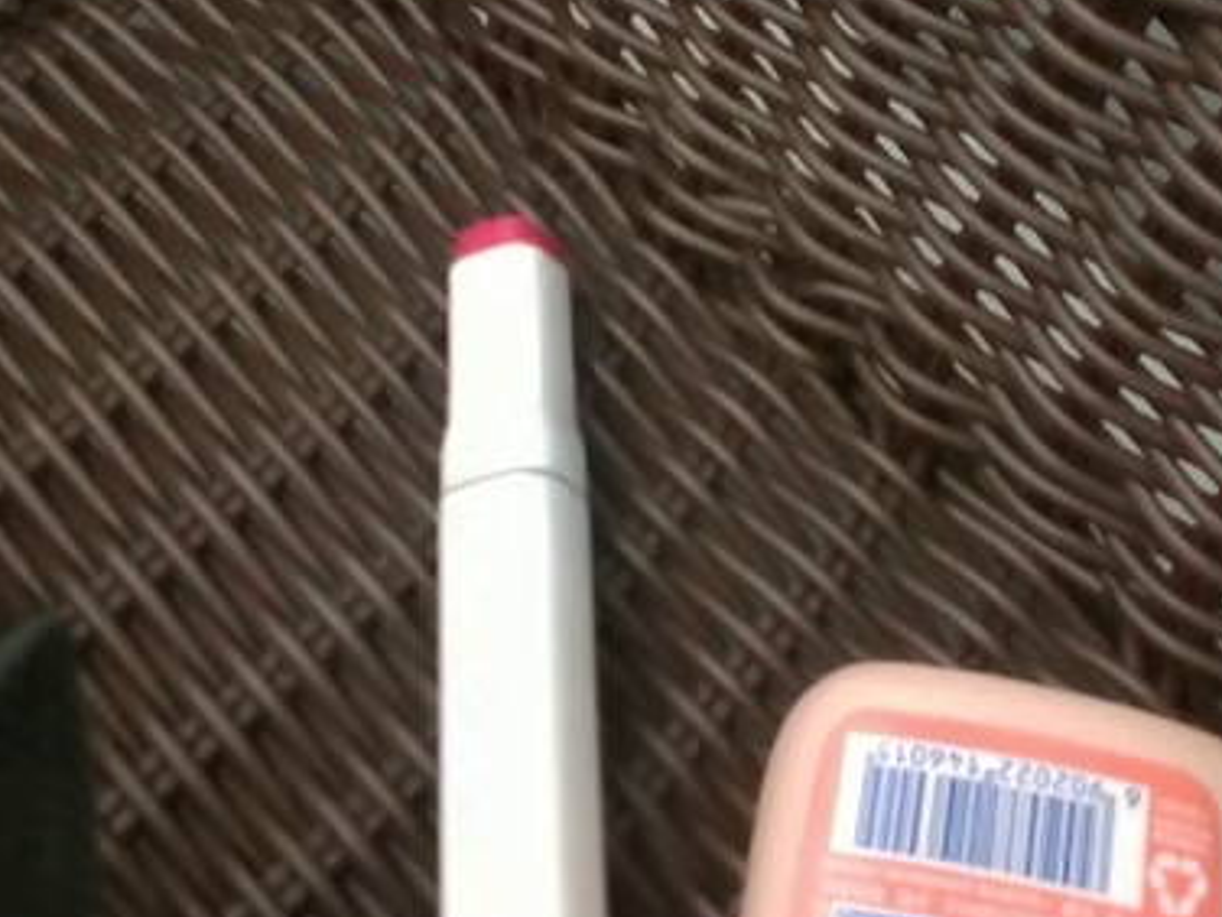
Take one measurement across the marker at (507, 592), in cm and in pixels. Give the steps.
Actual span: about 1.8 cm
Opposite edges: (438, 594), (594, 590)
Apparent span = sqrt((594 - 438)^2 + (594 - 590)^2) = 156 px
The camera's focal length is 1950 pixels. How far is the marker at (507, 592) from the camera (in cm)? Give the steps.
Distance from the camera = focal length * actual span / apparent span = 1950 * 1.8 / 156 = 22.5 cm
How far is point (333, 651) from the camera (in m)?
0.240
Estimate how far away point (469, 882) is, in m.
0.210
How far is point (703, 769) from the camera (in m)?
0.237
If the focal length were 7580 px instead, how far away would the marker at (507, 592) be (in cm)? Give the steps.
Distance from the camera = focal length * actual span / apparent span = 7580 * 1.8 / 156 = 87.5 cm
